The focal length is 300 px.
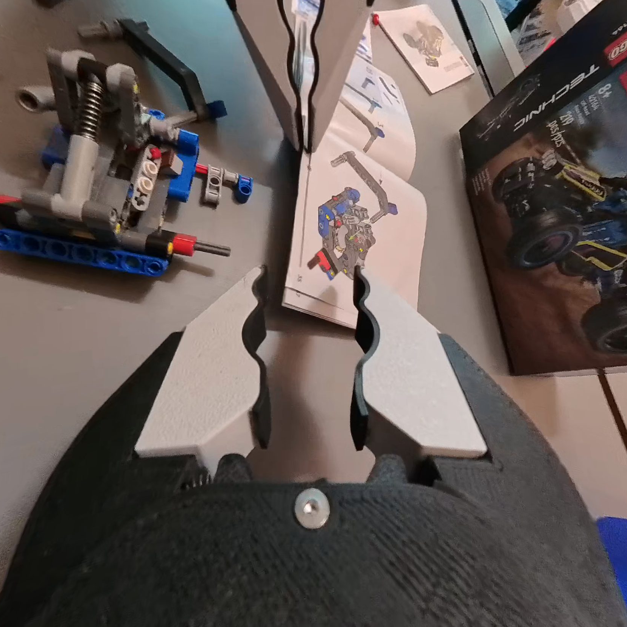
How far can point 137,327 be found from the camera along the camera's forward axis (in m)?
0.131

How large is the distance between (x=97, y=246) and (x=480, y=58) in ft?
1.827

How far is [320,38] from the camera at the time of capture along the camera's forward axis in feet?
0.425

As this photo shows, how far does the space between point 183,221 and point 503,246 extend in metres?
0.249

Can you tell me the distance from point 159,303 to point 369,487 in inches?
4.71

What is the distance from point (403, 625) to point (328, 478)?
4.76 inches

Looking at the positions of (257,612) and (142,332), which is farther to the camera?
(142,332)

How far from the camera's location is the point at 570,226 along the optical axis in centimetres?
21.5

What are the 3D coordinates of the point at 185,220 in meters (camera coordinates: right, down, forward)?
(-0.066, -0.049, 0.152)

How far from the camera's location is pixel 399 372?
3.17 inches

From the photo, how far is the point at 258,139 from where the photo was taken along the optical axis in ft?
0.618

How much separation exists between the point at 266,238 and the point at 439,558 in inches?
6.13

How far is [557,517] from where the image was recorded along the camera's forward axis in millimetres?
55

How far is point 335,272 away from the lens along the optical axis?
0.168 metres

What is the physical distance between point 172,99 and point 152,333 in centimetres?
13.6

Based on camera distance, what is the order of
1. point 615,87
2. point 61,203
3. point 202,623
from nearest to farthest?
point 202,623
point 61,203
point 615,87

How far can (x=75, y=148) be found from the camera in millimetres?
92

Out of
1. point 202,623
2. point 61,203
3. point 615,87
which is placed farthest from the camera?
point 615,87

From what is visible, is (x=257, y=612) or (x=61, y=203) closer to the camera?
(x=257, y=612)

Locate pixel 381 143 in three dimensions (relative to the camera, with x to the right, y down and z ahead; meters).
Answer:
(0.050, -0.128, 0.218)

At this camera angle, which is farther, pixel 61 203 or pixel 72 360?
pixel 72 360

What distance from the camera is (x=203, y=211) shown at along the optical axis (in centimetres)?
15.8

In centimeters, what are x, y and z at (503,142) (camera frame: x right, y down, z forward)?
(16.8, -15.4, 26.4)
